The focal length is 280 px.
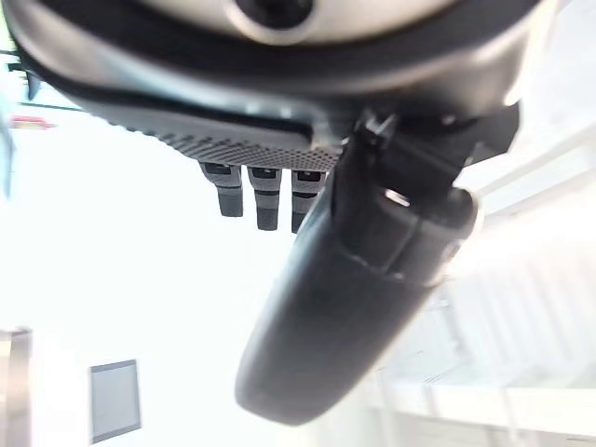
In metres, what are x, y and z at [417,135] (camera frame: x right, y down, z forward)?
(0.019, -0.017, 0.050)

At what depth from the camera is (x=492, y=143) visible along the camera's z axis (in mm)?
52

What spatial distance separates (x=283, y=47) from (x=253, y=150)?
0.027 m

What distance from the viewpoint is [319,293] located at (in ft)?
0.189

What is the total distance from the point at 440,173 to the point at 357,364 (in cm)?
4.5

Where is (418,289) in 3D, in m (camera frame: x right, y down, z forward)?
(0.021, 0.010, 0.056)

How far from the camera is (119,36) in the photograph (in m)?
0.047

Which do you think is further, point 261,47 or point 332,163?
point 332,163

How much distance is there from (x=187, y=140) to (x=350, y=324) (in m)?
0.058

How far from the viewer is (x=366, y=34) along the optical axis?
0.144 ft

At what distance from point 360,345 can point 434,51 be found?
57 millimetres

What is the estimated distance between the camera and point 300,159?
0.077 metres

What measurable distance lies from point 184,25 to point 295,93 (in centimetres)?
2.2

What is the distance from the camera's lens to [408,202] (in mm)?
52

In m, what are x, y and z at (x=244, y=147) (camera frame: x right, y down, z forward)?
(-0.016, -0.021, 0.069)

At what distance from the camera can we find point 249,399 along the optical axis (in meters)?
0.080

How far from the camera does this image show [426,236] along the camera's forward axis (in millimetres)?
53

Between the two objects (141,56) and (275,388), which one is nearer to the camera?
(141,56)

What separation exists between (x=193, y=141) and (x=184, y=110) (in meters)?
0.015

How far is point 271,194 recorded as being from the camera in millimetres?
152

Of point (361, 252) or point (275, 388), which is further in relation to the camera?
point (275, 388)
